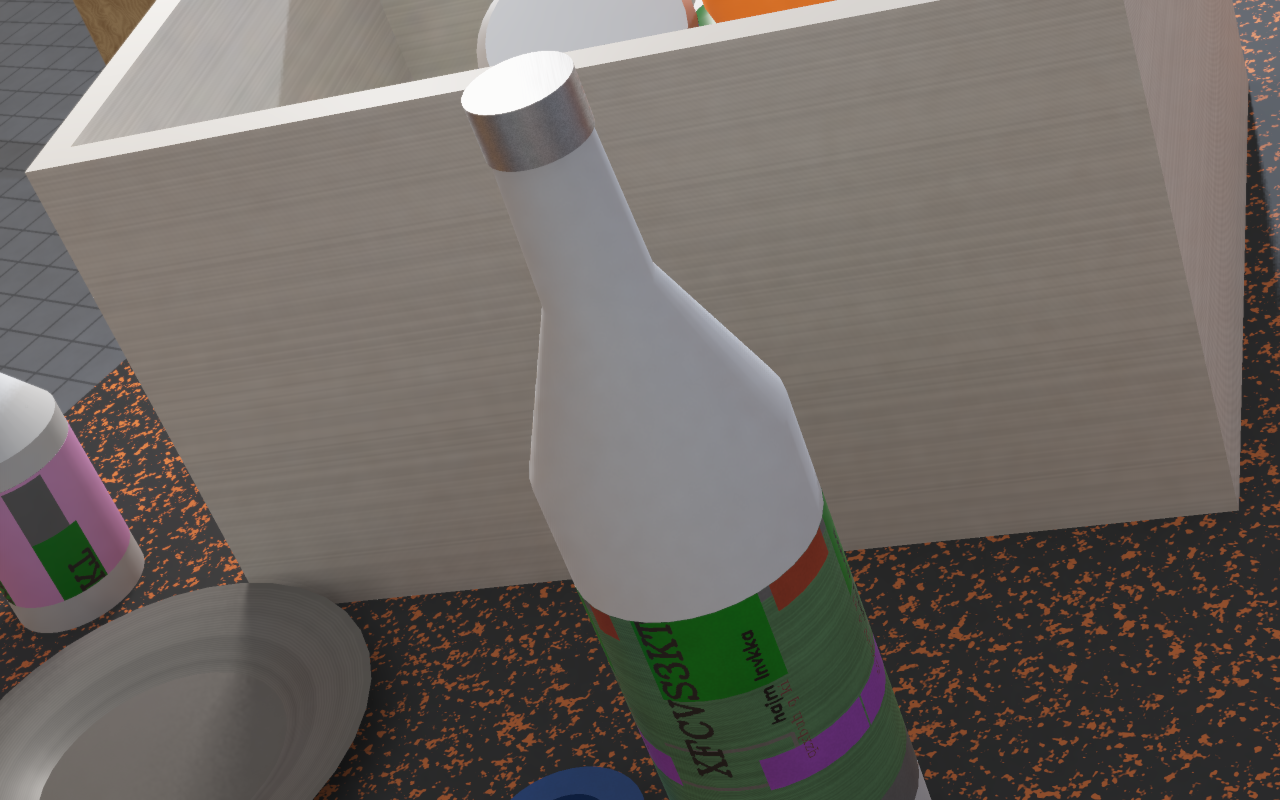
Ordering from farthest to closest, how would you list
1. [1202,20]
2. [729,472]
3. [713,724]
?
1. [1202,20]
2. [713,724]
3. [729,472]

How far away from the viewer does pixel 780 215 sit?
79.0 centimetres

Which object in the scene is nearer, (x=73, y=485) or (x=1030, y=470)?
(x=1030, y=470)

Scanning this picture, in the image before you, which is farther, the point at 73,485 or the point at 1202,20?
the point at 73,485

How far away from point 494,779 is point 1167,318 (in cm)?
28.9

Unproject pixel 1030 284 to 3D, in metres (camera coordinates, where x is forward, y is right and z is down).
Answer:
(0.785, 0.132, -0.039)

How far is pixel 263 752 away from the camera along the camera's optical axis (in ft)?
2.91

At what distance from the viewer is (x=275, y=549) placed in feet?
3.10

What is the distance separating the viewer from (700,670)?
646 millimetres

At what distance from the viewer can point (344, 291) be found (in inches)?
33.54

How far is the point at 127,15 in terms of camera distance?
265.7cm

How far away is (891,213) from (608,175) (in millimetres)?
207

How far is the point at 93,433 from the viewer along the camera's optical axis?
1135 mm

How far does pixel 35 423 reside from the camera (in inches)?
38.03

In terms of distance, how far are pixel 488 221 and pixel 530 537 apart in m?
0.15

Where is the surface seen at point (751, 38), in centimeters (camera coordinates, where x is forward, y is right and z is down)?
(74.9, 3.6, -11.7)

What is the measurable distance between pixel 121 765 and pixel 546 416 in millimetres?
362

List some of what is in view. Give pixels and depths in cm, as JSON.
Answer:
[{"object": "bottle", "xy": [682, 489], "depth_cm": 61.4}]
